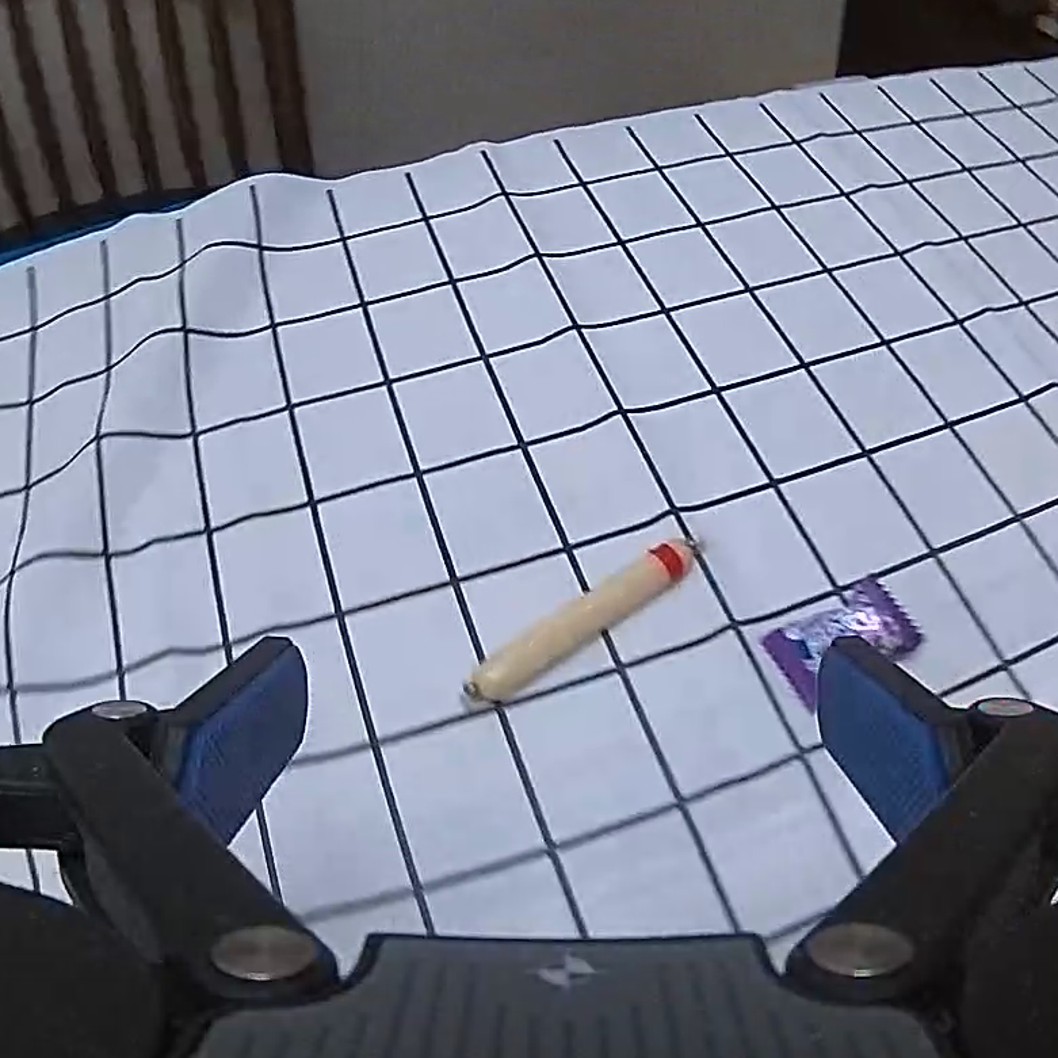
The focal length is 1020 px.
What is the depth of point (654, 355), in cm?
39.8
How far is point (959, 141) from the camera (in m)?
0.51
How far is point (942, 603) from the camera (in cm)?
31.7
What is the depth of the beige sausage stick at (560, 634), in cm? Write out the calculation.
Real size ≈ 8.8 cm
Edges: (465, 701), (692, 544)
Size in pixels = √((692 − 465)² + (701 − 544)²) = 276 px
Depth = focal length × real size ÷ size in pixels = 1020 × 8.8 ÷ 276 = 32.5 cm
